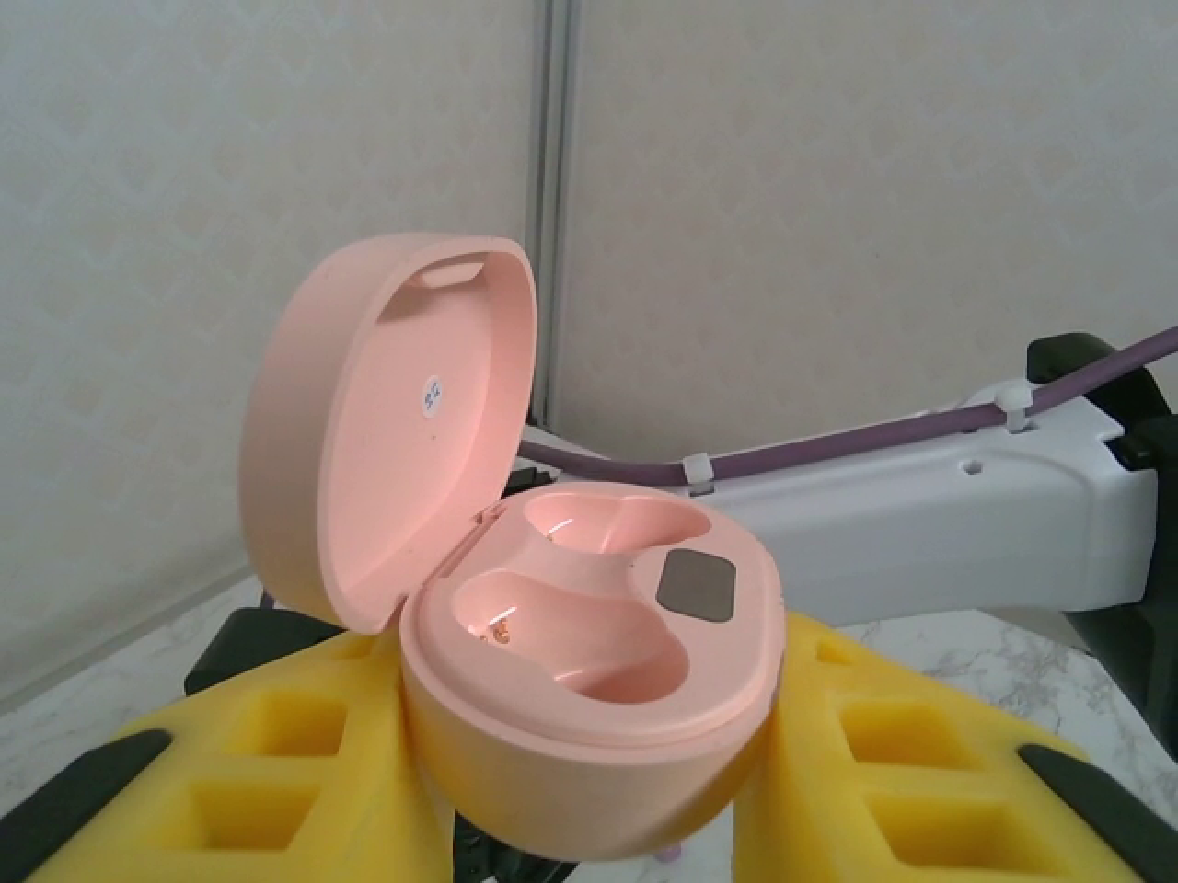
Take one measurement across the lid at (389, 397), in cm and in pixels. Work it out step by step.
Real size ≈ 3.8 cm
Edges: (333, 623), (431, 234)
Apparent size = √((431 − 333)² + (623 − 234)²) = 401 px
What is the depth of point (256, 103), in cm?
51.0
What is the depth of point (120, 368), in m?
0.49
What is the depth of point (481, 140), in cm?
71.7
